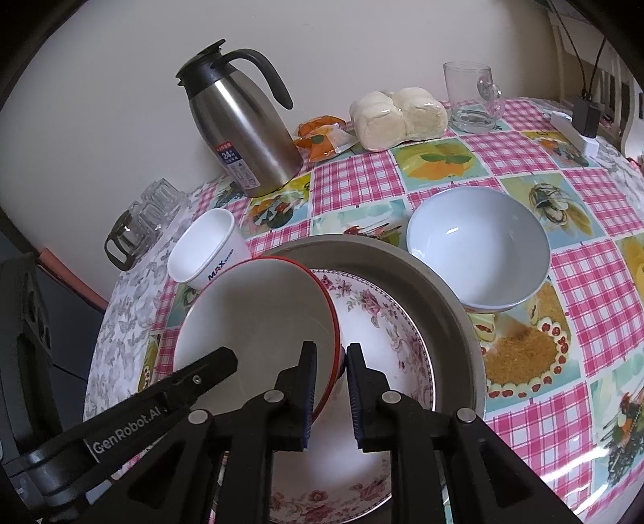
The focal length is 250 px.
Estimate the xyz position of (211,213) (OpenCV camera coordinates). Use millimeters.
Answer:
(-159, -97, 307)

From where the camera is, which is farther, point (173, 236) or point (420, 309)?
point (173, 236)

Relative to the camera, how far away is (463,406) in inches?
3.99

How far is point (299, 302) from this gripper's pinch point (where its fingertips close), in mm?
39

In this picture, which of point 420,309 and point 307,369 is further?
point 420,309

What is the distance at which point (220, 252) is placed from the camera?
25.2 cm

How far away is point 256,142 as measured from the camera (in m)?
0.32

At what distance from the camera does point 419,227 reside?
0.18 metres

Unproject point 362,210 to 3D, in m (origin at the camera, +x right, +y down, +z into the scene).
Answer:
(0.042, -0.088, 0.283)

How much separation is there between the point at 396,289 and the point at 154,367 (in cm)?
34.5

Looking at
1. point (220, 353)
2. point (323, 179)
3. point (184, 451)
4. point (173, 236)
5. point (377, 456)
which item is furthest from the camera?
point (173, 236)

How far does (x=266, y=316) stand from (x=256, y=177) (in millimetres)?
284

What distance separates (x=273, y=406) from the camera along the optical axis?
0.07m

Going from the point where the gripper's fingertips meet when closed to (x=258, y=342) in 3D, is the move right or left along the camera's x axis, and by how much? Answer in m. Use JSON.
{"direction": "left", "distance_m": 0.050}

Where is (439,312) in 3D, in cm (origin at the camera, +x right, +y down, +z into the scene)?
(6.6, 1.7, 13.3)

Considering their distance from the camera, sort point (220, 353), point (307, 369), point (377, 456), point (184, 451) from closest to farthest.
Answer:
point (184, 451) < point (307, 369) < point (377, 456) < point (220, 353)

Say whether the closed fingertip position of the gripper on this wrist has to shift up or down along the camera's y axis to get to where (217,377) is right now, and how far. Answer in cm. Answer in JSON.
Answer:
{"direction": "down", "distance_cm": 2.0}

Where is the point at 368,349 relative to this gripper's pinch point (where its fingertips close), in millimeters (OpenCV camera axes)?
(27, 6, 29)

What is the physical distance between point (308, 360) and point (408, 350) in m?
0.07

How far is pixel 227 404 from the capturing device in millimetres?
141

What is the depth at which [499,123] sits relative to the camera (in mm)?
286

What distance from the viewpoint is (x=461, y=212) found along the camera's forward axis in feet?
0.61

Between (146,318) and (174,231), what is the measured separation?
0.736ft

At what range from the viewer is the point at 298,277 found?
13.7 centimetres

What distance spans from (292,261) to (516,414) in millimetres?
192

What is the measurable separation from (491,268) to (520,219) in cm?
5.0

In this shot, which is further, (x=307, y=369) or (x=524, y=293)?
(x=524, y=293)
